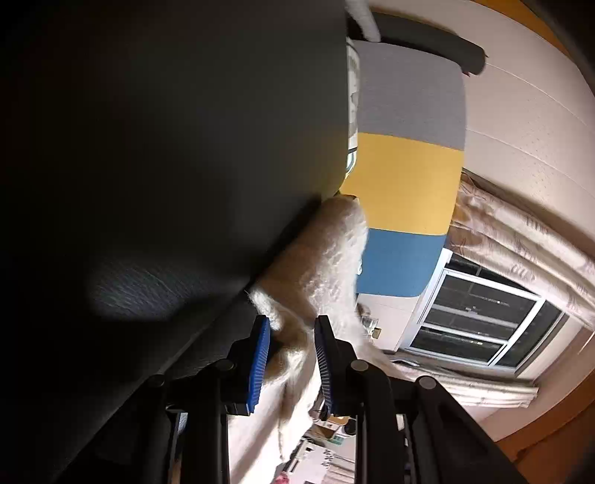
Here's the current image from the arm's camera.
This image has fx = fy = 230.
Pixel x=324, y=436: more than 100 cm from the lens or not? Yes
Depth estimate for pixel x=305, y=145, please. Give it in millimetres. Estimated at 168 mm.
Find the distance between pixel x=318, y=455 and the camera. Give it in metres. Somewhere near 2.124 m.
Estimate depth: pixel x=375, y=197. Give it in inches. 31.9 in, roughly.
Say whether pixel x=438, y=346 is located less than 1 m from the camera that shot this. No
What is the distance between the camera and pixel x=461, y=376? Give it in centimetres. 137.5 cm from the camera.
